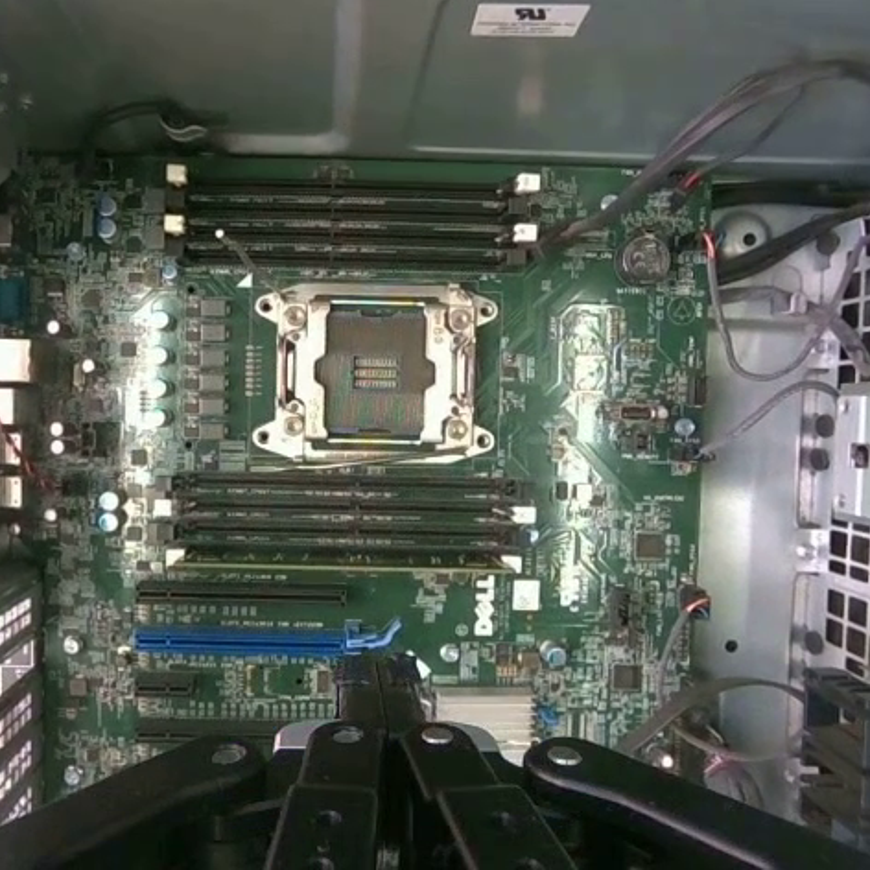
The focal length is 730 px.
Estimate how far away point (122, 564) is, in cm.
31.9
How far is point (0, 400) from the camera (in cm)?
28.9
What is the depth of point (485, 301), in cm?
31.4
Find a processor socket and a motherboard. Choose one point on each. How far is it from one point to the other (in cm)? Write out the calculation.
Processor socket: pixel (375, 382), depth ~ 31.3 cm
Motherboard: pixel (354, 417), depth ~ 31.4 cm
Offset across the image ~ 1.7 cm
Depth offset = 31.4 - 31.3 = 0.1 cm
Distance = sqrt(offset across the image**2 + depth offset**2) = sqrt(1.7**2 + 0.1**2) = 1.7 cm
